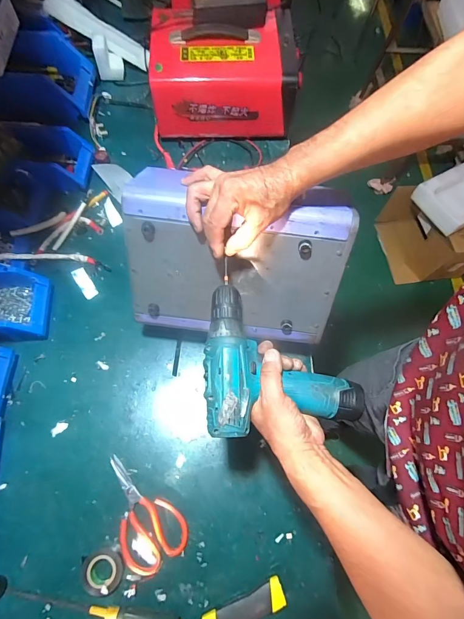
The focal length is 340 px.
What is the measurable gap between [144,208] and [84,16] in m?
0.71

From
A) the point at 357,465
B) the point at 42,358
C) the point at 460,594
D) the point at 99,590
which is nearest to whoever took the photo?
the point at 460,594

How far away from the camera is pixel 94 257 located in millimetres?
708

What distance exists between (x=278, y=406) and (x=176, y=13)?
0.81m

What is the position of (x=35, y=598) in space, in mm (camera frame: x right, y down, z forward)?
(-293, 430, 487)

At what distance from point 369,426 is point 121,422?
1.759 feet

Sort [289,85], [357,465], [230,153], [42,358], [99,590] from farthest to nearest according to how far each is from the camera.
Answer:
[357,465] → [230,153] → [289,85] → [42,358] → [99,590]

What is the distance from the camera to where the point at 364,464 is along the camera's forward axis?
1.00 meters

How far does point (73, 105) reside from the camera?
0.79 m

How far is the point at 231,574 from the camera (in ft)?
1.68

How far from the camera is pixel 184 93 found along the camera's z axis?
2.360 feet

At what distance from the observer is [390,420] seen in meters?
0.39

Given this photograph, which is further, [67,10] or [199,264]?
[67,10]

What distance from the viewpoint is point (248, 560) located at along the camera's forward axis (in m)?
0.51

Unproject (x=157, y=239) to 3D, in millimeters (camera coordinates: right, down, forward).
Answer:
(-106, -98, 489)

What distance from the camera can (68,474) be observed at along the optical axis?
0.56 metres

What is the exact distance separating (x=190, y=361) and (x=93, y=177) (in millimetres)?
455

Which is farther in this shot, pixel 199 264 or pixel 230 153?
pixel 230 153

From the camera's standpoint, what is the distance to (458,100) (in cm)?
33.6

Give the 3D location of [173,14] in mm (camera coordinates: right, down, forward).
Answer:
(-122, -602, 728)

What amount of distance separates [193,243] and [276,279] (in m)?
0.13

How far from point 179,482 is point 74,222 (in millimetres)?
552
